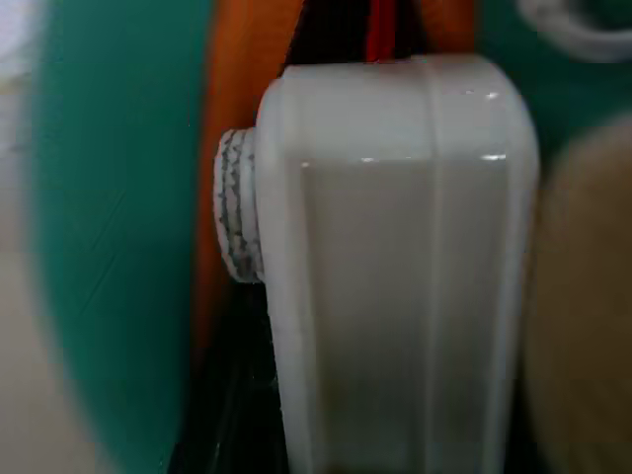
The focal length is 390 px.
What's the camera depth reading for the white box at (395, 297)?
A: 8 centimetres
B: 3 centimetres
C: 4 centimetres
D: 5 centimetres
D
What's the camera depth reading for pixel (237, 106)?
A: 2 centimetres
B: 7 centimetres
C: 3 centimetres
B
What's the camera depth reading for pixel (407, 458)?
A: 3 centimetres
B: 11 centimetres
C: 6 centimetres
C
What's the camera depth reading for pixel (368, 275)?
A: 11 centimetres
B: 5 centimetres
B
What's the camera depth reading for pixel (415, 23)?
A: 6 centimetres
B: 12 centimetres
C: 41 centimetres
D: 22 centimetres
A
